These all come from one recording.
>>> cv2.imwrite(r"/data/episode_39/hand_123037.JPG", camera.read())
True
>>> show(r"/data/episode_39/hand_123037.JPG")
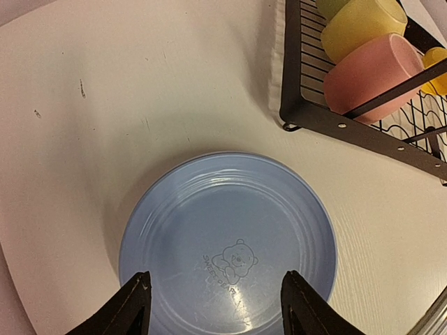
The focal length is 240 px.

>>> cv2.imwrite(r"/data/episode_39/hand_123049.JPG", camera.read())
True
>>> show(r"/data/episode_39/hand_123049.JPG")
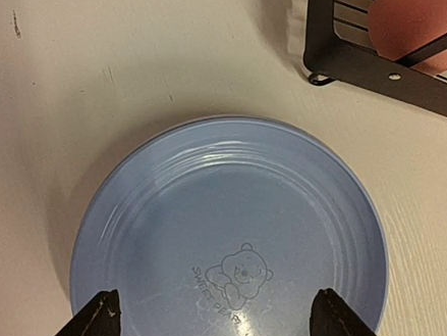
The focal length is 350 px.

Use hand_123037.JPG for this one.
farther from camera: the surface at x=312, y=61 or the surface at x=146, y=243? the surface at x=312, y=61
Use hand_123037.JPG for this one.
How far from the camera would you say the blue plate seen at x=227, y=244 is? 206 mm
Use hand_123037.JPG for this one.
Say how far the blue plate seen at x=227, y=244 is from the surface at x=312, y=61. 243 mm
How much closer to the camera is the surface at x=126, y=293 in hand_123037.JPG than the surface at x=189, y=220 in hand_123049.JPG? 137 mm
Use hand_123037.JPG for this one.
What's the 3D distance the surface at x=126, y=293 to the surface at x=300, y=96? 190 mm
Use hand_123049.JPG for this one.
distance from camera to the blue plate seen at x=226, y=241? 213 mm
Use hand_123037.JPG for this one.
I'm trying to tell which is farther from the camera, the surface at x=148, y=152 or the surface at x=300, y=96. the surface at x=148, y=152
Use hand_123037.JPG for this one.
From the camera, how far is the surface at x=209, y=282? 195 mm
